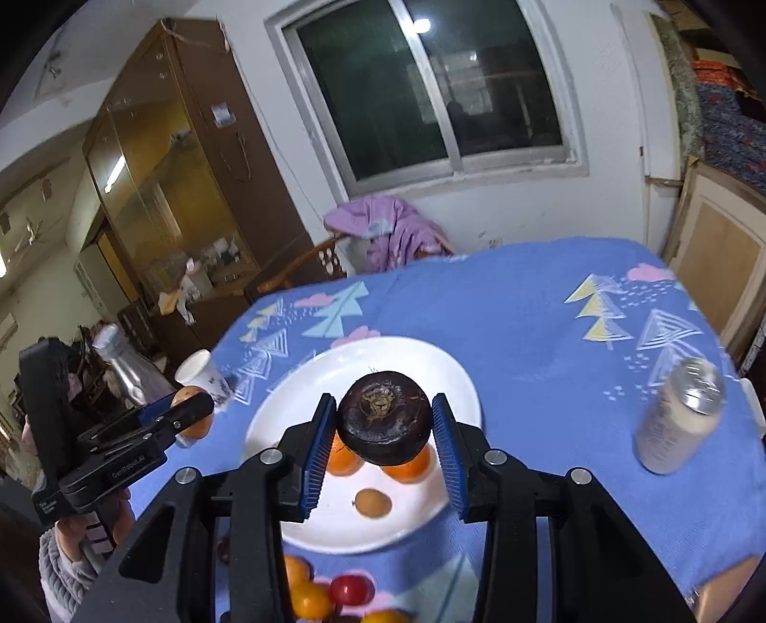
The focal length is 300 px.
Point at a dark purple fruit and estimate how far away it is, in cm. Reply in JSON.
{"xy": [384, 422], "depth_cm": 11.6}
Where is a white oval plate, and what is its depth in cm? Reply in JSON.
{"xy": [333, 528], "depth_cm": 21.7}
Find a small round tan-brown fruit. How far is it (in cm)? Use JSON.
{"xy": [371, 502], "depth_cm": 20.9}
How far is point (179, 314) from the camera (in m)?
1.31
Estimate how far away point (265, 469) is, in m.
0.07
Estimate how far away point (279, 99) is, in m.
1.02
